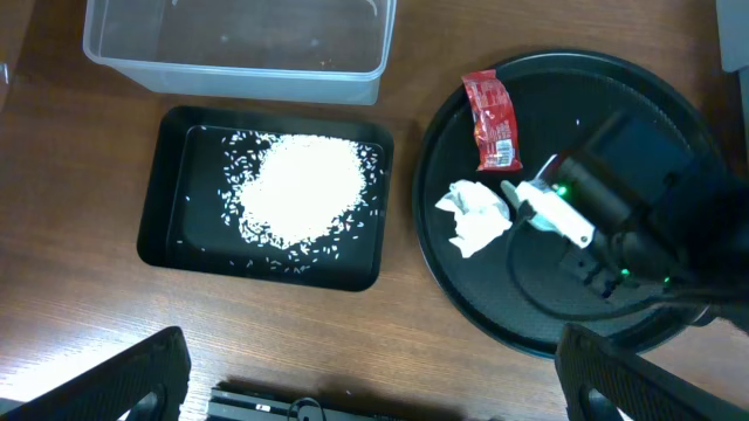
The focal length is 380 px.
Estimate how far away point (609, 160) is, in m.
0.225
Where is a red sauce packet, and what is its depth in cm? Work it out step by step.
Pixel: (495, 132)
Edges: (484, 72), (501, 170)
Size in pixels = √((501 − 484)² + (170 − 72)²) = 99 px
True size ≈ 11.8 cm
Depth = focal length × true size / size in pixels = 380 × 11.8 / 99 = 45.3 cm
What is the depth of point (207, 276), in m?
0.447
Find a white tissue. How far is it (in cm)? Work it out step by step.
Pixel: (472, 200)
Edges: (450, 186), (492, 240)
Size in pixels = √((492 − 450)² + (240 − 186)²) = 68 px
True size ≈ 7.8 cm
Depth = focal length × true size / size in pixels = 380 × 7.8 / 68 = 43.6 cm
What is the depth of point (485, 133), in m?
0.432
